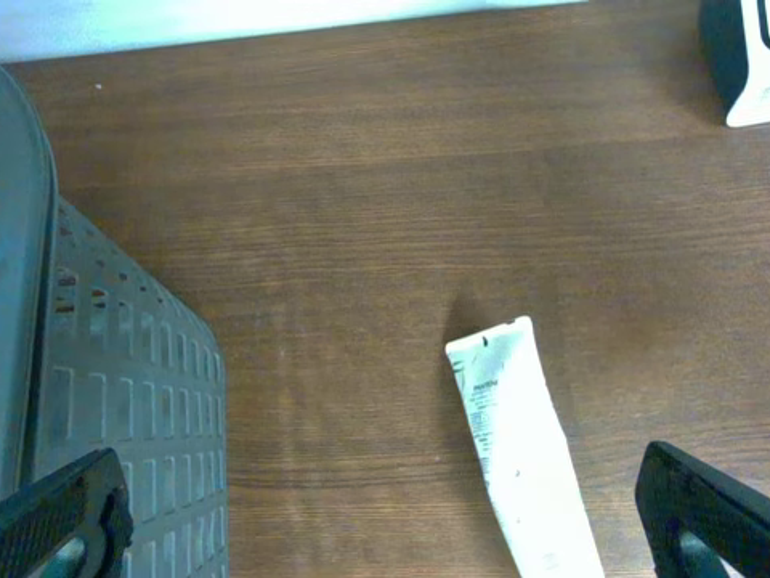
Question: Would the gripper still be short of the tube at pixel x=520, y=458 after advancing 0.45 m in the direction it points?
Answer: no

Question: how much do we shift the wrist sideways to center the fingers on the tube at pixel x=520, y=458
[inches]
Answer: right 3.6 in

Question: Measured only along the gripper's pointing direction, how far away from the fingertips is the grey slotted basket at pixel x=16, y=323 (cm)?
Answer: 5.3 cm

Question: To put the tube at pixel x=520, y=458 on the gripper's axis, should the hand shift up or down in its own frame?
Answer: down

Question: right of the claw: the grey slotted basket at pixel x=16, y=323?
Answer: no

